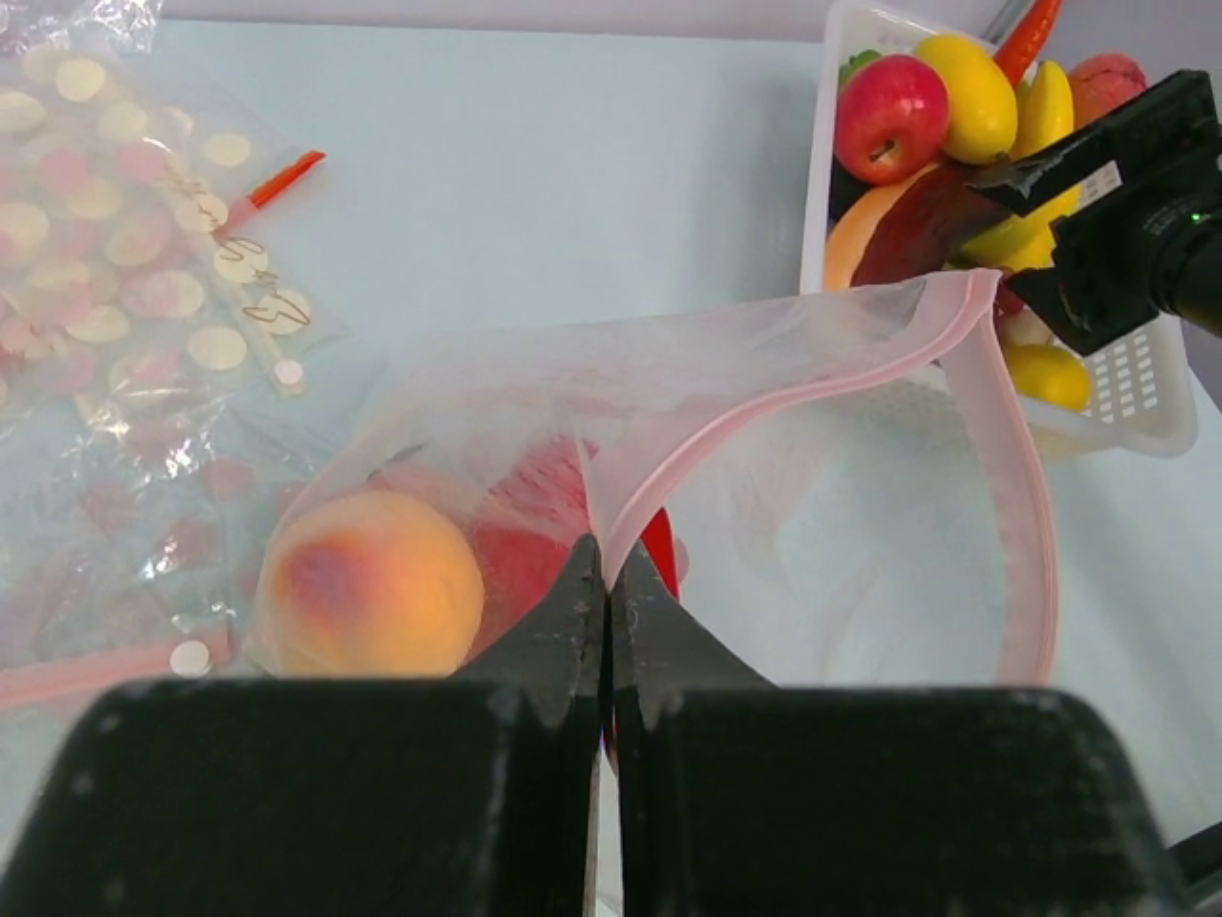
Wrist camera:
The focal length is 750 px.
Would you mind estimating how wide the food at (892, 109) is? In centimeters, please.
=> 7.5
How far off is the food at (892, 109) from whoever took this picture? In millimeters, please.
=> 488
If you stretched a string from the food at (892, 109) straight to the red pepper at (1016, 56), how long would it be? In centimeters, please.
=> 15.5
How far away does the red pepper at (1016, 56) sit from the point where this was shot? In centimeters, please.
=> 55.6
